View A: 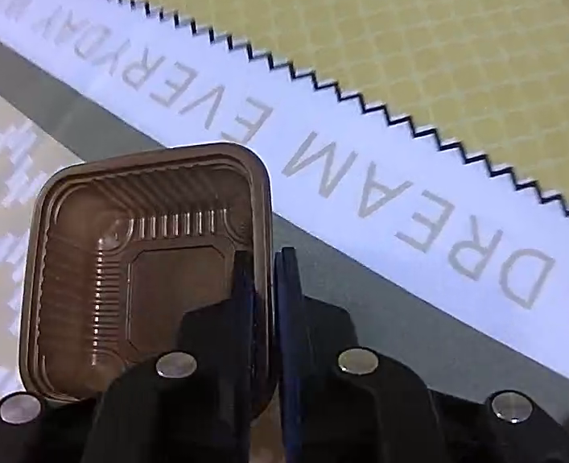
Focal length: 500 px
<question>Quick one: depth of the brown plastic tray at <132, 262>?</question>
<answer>14.5 centimeters</answer>
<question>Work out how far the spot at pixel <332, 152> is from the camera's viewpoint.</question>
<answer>16.9 centimeters</answer>
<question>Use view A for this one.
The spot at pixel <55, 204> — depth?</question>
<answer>13.9 centimeters</answer>
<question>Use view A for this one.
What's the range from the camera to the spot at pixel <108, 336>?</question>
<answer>13.9 centimeters</answer>
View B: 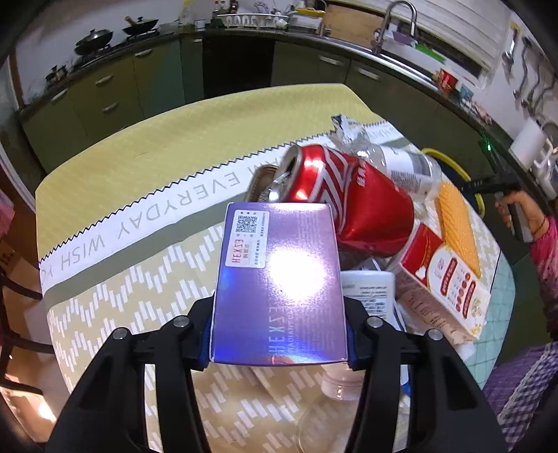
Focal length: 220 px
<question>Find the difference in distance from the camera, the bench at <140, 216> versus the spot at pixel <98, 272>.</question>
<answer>3.8 centimeters</answer>
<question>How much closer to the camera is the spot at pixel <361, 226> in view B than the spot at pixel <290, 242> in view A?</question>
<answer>2.2 centimeters</answer>
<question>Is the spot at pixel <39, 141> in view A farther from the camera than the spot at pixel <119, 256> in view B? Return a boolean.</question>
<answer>true</answer>
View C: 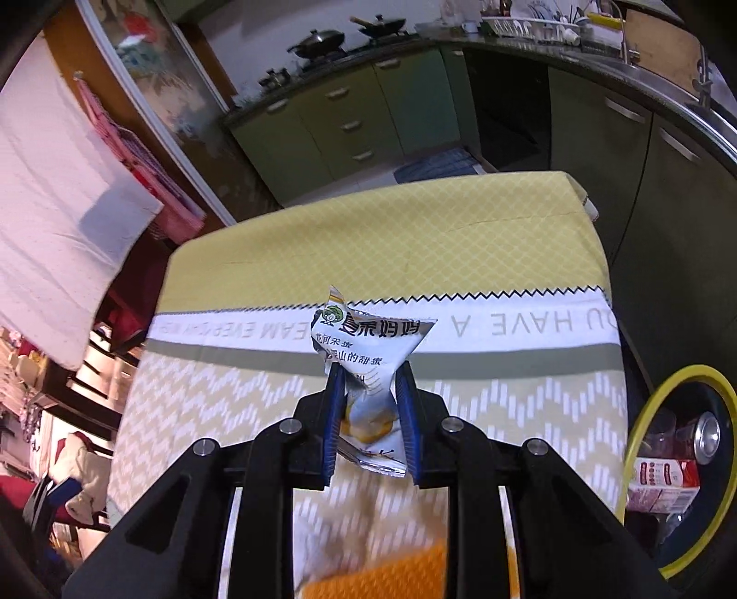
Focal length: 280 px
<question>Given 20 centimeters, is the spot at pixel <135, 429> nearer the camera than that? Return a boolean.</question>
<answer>false</answer>
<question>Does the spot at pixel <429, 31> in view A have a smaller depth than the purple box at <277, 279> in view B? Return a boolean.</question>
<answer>false</answer>
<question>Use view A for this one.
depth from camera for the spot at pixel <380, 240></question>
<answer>15.7 centimeters</answer>
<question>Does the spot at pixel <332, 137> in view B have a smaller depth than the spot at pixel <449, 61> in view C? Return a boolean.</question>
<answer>true</answer>
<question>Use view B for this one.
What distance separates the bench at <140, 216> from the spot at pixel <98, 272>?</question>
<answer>7.2 centimeters</answer>
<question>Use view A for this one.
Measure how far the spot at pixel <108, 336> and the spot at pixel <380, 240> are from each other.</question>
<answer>8.7 centimeters</answer>
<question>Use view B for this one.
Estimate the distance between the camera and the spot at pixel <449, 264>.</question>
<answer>13.4 centimeters</answer>
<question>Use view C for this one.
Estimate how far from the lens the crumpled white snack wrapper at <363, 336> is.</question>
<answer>11.0 centimeters</answer>
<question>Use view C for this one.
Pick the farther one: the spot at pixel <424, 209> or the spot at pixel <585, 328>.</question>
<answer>the spot at pixel <424, 209></answer>
